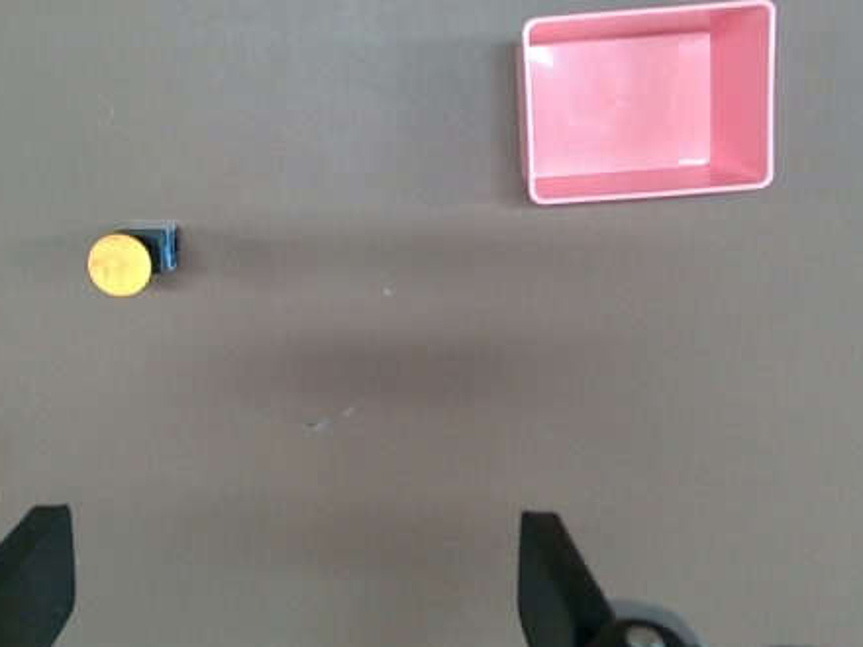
Input: If the pink bin @ (644, 102) were slid to the yellow button, which way would it move in the image, down or up?
Output: down
Input: In this gripper camera view, is the yellow button narrow enough to fit between fingers that open to 4 inches?
Output: Yes
Input: quick one: does the pink bin @ (644, 102) move right or left to get to the yellow button?
Output: left
